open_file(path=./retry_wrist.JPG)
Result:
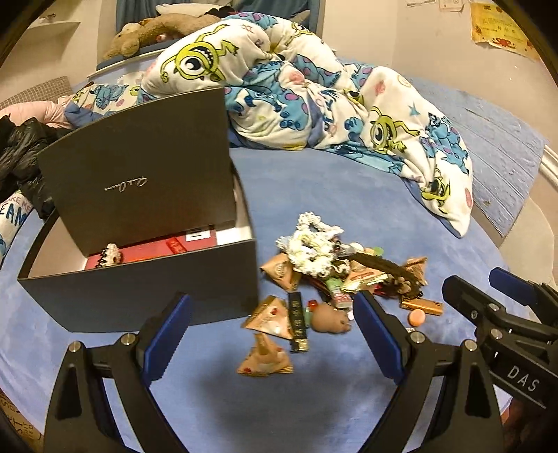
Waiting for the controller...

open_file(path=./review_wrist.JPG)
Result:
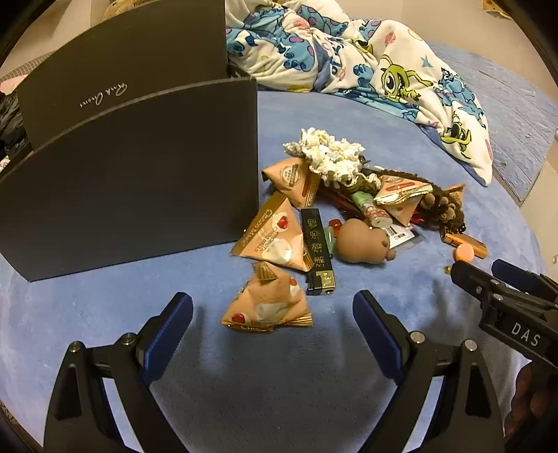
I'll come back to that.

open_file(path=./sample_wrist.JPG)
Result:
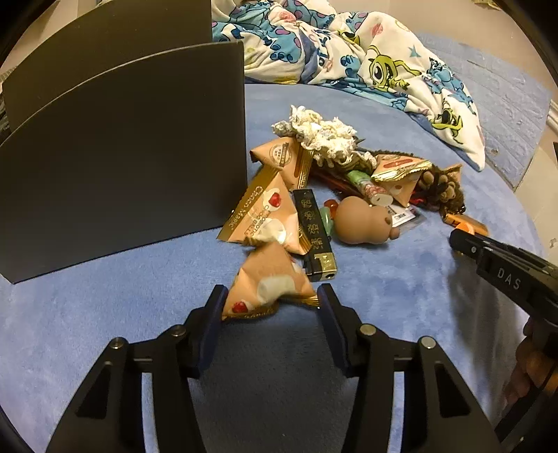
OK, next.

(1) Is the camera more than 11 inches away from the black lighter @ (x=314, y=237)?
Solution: no
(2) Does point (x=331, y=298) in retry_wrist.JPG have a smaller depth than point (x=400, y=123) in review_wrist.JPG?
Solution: yes
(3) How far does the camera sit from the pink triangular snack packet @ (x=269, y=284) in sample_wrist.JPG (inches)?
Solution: approx. 4.2 inches
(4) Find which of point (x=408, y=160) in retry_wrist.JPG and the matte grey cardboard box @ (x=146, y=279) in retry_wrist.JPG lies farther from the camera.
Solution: point (x=408, y=160) in retry_wrist.JPG
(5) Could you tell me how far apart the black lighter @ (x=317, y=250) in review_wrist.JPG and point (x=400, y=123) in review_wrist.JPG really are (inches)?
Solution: approx. 19.1 inches
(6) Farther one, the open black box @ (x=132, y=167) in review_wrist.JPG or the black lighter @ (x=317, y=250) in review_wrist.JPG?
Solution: the black lighter
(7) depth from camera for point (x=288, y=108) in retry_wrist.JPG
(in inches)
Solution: approx. 22.7 inches
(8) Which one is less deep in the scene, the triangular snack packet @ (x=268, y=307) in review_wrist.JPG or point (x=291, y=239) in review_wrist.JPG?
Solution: the triangular snack packet @ (x=268, y=307) in review_wrist.JPG
